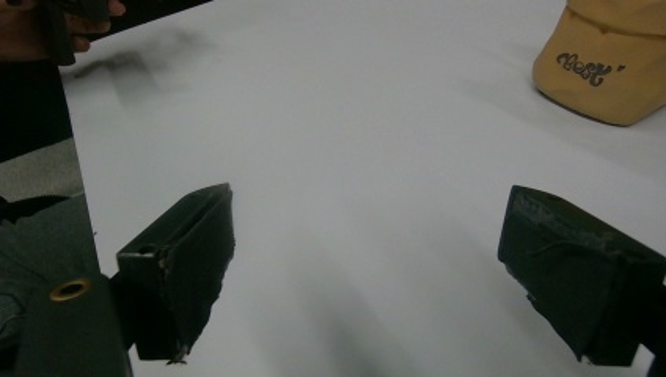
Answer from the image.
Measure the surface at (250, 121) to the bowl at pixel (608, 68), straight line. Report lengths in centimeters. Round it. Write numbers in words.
twenty-five centimetres

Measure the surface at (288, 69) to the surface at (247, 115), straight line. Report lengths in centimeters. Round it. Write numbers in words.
eight centimetres

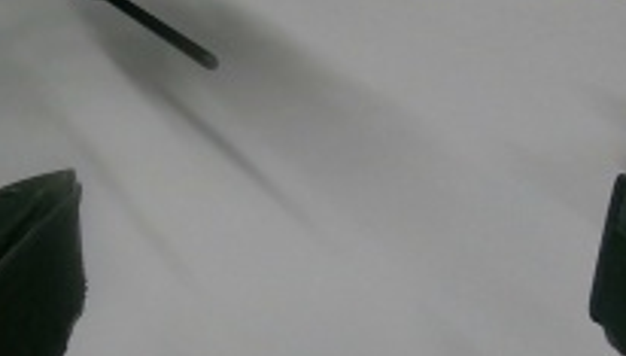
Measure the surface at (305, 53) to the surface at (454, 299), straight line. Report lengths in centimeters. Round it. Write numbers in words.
nineteen centimetres

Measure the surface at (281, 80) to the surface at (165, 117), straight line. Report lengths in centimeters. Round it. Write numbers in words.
seven centimetres

